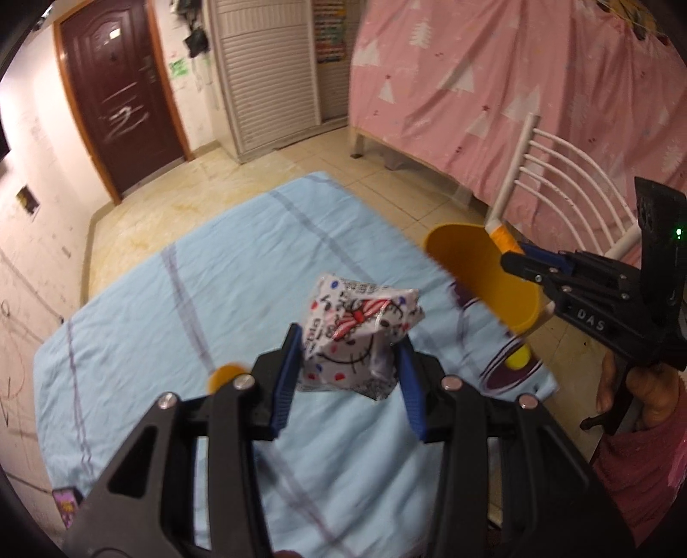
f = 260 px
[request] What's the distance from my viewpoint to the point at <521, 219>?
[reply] about 103.8 centimeters
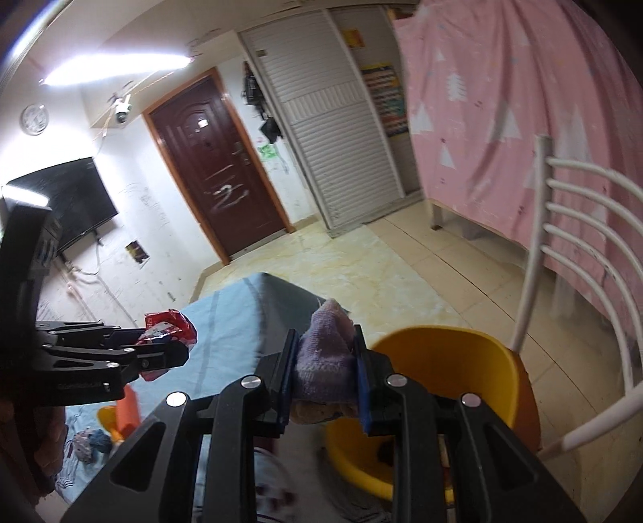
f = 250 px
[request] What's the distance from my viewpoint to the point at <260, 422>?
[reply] about 6.4 centimeters
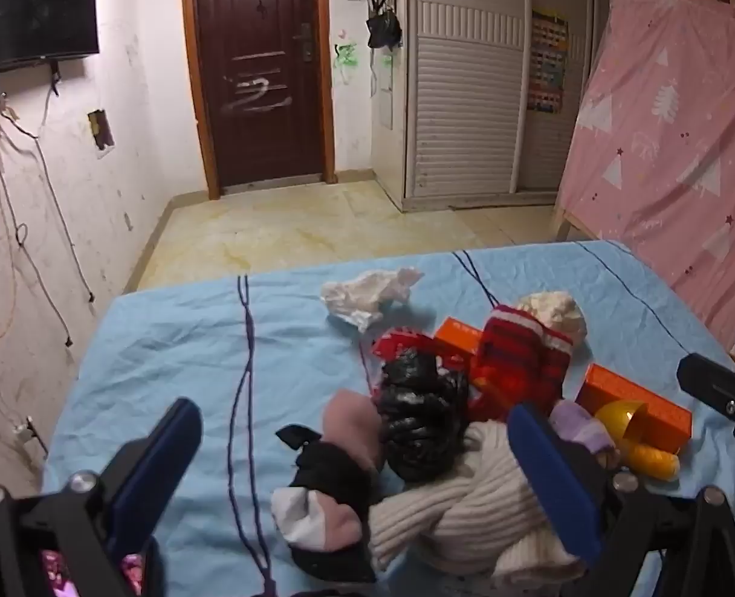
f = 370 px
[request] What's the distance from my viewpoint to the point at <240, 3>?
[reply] about 167.3 centimeters
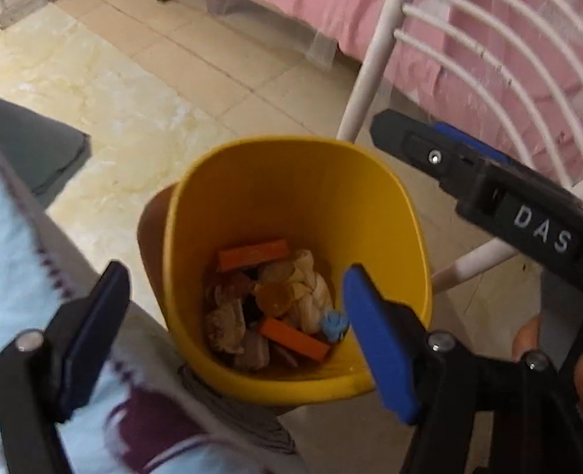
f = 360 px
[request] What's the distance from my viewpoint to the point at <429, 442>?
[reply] about 5.6 centimeters
